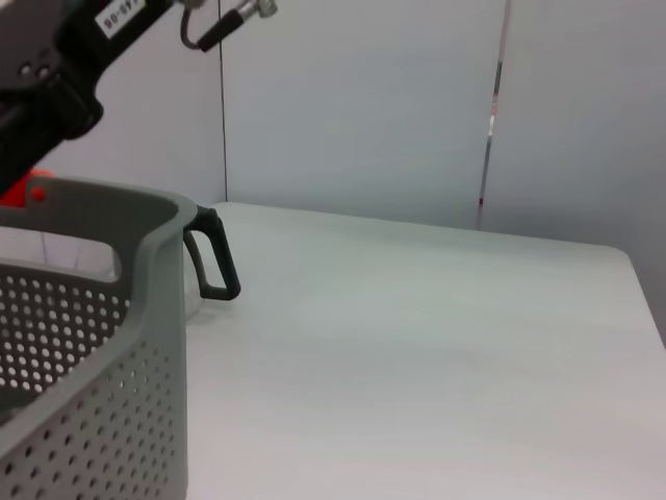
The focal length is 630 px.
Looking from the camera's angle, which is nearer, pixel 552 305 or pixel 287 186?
pixel 552 305

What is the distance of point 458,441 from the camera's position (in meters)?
0.459

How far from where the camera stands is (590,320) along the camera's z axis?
0.639m

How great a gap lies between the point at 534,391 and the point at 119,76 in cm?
53.5

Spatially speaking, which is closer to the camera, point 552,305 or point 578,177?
point 552,305

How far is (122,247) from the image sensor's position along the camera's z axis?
1.272 feet

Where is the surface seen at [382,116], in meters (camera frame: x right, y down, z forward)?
(0.081, -0.196, 0.898)

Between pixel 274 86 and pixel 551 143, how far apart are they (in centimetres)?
39.3

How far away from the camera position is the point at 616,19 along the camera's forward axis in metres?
0.808

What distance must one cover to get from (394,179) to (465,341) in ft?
1.269

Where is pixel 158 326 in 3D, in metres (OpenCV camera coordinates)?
(-0.084, 0.037, 0.321)

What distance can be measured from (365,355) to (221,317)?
154 millimetres

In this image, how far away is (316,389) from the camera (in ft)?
1.686

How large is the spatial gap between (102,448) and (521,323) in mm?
449

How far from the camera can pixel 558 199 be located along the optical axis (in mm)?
897

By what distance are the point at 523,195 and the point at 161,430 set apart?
2.280 ft

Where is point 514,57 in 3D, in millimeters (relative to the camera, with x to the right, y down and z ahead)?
(250, -260, 845)

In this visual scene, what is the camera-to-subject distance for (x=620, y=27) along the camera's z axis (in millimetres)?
810

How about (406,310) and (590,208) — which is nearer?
(406,310)

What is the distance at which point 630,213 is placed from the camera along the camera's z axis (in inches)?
34.74

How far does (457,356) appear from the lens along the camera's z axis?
56.6cm
